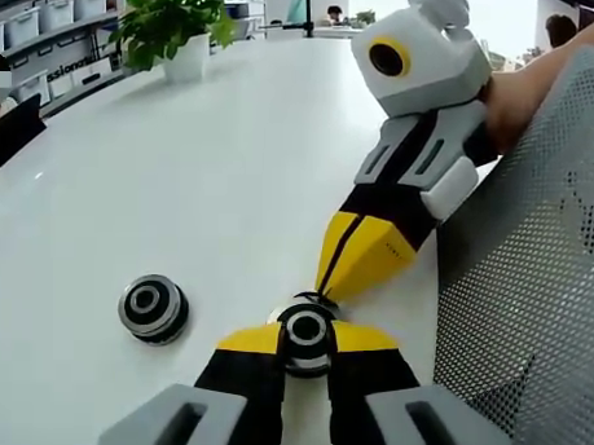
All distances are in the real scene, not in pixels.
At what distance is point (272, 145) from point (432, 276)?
22.7cm

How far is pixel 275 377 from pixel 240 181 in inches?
8.15

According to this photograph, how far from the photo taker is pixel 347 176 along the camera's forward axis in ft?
0.836

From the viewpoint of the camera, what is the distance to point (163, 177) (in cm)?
27.1

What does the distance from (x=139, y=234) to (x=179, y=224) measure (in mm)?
39

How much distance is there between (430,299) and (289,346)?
0.094 metres

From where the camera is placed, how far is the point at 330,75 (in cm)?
57.5

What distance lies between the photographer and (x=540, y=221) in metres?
0.117

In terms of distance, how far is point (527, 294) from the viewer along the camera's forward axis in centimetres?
11.1

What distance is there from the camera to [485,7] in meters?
2.872

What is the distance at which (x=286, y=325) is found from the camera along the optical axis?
5.06 inches

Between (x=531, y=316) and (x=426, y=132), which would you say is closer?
(x=531, y=316)

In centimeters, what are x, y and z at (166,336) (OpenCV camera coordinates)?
(-7.5, 6.6, 13.4)

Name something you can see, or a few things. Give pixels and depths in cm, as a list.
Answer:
- clamped wheel (306, 329): 12.8 cm
- free wheel (152, 304): 13.5 cm

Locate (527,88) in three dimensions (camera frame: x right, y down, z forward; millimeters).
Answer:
(160, -90, 122)

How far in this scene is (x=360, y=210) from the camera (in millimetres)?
145

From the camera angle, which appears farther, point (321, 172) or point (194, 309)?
point (321, 172)

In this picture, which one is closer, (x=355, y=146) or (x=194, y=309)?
(x=194, y=309)
